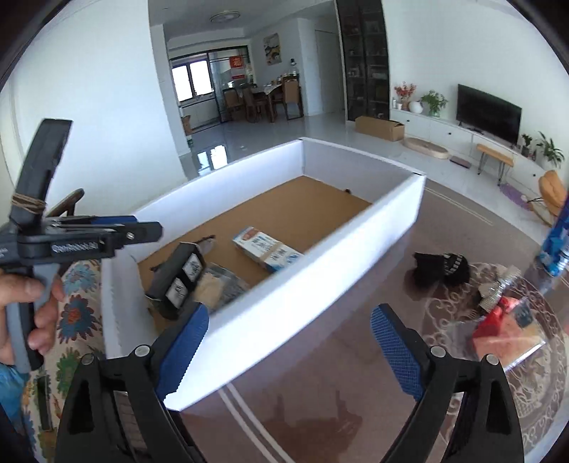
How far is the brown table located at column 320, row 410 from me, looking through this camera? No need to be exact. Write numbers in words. Seventeen centimetres.
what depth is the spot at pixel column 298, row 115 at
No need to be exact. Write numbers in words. Four hundred two centimetres.
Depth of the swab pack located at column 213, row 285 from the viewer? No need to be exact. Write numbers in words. Twenty-five centimetres.
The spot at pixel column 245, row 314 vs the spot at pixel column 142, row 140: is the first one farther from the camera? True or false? False.
